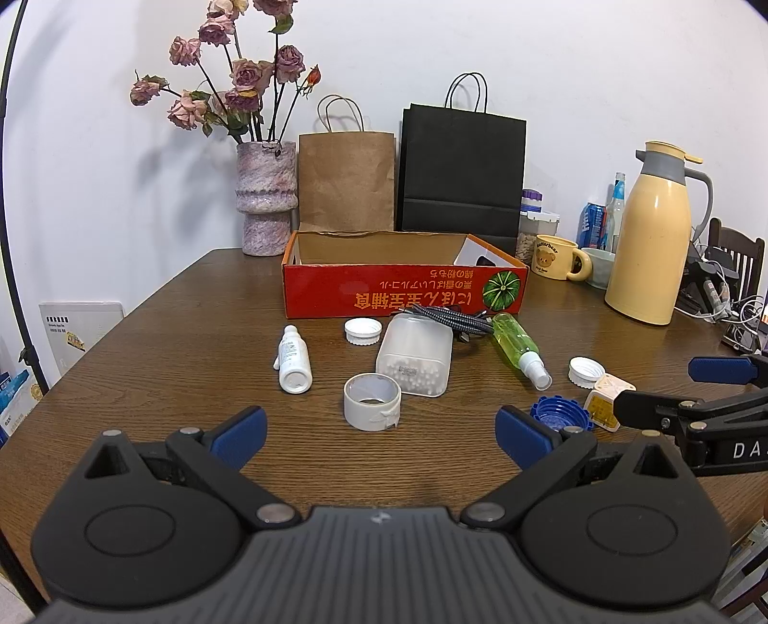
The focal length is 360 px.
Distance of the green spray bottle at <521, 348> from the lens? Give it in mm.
Approximately 344 millimeters.
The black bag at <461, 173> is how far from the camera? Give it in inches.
Approximately 26.3 inches.
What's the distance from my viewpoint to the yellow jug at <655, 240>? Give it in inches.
Approximately 17.5 inches.
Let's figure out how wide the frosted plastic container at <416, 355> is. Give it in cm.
Approximately 6.2 centimeters.
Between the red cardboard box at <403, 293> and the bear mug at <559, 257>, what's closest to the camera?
The red cardboard box.
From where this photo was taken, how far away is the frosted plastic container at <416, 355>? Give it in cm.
Approximately 30.0 centimeters.
